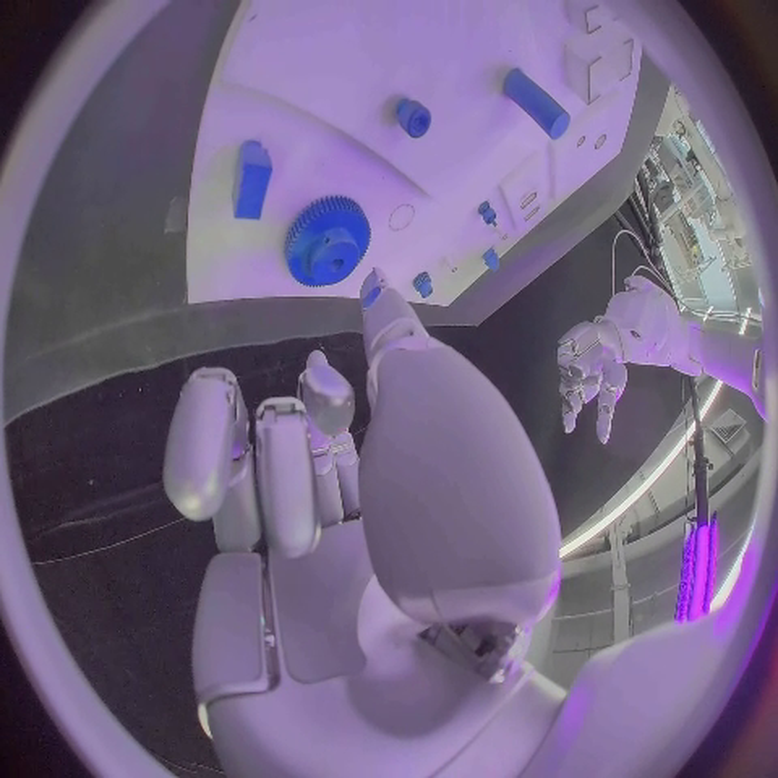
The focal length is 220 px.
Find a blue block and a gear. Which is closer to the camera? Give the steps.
Blue block: pixel (250, 180), depth ≈ 6.0 cm
Gear: pixel (329, 240), depth ≈ 11.8 cm
Comparison: 6.0 < 11.8
Closer to the camera: blue block
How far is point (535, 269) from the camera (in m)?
0.485
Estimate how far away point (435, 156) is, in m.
0.102
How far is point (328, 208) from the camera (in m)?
0.108
